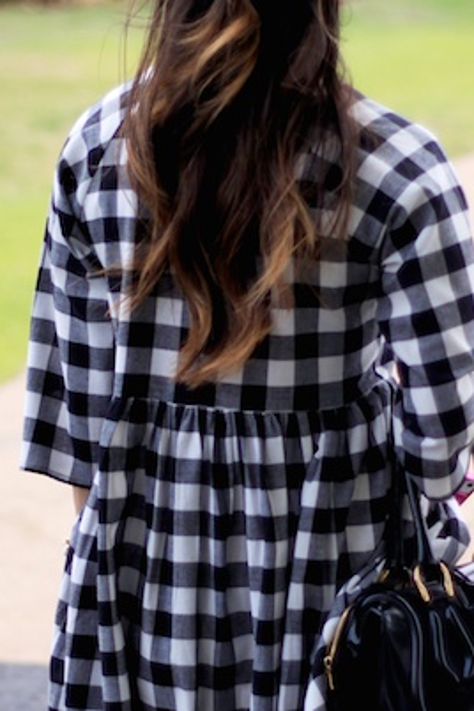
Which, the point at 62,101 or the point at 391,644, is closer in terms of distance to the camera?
the point at 391,644

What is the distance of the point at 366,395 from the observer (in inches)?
96.0

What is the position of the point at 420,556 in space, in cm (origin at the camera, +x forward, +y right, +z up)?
(243, 22, -24)

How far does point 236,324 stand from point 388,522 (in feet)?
1.03

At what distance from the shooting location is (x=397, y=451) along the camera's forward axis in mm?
2428

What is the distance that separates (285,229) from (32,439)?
51 centimetres

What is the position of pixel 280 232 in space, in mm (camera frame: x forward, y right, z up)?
(2267, 48, 135)

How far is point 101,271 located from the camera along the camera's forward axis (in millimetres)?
2435

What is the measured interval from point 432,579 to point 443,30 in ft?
48.1

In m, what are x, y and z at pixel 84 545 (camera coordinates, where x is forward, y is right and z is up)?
(2.47, -0.18, -0.23)

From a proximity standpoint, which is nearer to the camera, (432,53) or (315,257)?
(315,257)

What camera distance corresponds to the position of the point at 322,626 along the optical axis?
2.38 metres

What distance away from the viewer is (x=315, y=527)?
7.79ft

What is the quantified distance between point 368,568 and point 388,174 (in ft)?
1.53

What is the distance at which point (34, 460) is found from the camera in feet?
8.49

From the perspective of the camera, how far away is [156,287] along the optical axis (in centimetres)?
238

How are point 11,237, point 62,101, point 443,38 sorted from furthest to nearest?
point 443,38 → point 62,101 → point 11,237

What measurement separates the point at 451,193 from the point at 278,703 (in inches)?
24.5

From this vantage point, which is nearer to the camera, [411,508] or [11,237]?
[411,508]

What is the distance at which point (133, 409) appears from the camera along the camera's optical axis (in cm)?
244

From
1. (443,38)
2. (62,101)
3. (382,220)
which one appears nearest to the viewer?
(382,220)

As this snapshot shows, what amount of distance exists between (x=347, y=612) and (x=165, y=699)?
266mm

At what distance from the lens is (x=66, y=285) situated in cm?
250
